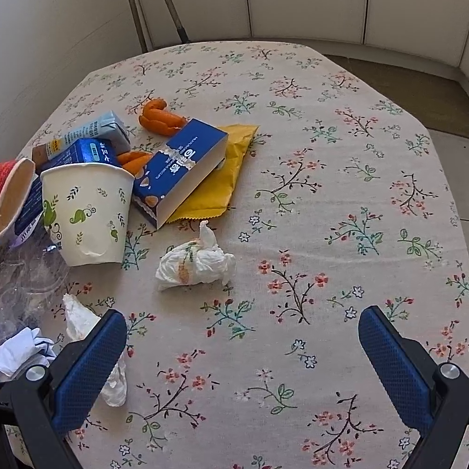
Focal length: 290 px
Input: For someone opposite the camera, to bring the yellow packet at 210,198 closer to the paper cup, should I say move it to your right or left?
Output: right
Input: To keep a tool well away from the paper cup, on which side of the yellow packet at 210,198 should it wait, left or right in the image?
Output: right
